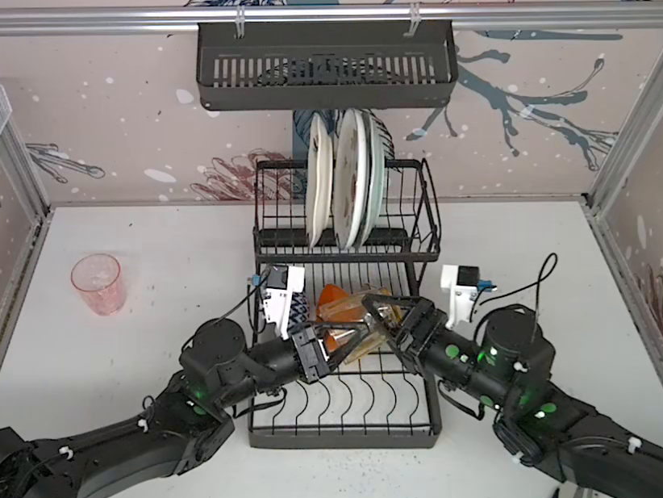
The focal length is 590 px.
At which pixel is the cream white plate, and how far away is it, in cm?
(319, 154), 76.2 cm
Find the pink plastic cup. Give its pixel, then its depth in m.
(101, 279), 1.021 m
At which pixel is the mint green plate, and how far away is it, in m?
(365, 144), 0.768 m
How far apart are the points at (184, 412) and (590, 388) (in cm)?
68.4
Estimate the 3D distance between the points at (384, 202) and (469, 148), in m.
0.467
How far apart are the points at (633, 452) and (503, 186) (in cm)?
79.6
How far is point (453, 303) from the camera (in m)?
0.725
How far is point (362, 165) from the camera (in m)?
0.756
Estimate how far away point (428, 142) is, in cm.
116.8
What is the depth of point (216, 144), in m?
1.168
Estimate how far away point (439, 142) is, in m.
1.176
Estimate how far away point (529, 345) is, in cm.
60.1
